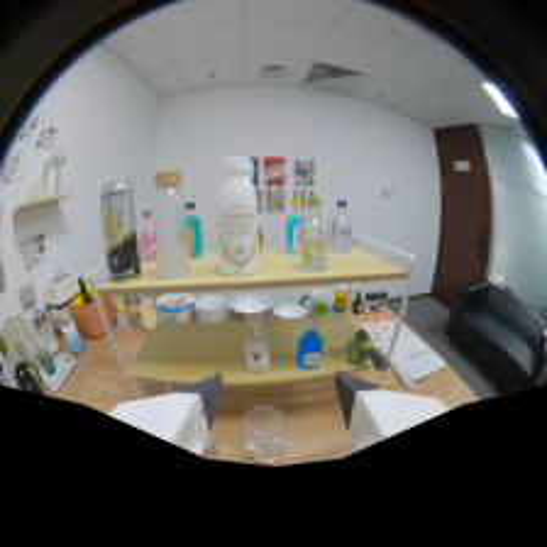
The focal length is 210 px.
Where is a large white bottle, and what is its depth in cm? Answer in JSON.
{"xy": [238, 216], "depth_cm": 24.2}
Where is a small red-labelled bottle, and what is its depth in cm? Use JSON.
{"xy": [257, 352], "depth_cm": 30.8}
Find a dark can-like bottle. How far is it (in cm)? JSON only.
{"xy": [118, 230], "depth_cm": 22.7}
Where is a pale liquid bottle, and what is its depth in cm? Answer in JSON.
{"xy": [313, 238], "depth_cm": 26.5}
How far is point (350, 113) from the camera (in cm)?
173.2
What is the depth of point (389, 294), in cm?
245.5
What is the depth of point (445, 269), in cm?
222.8
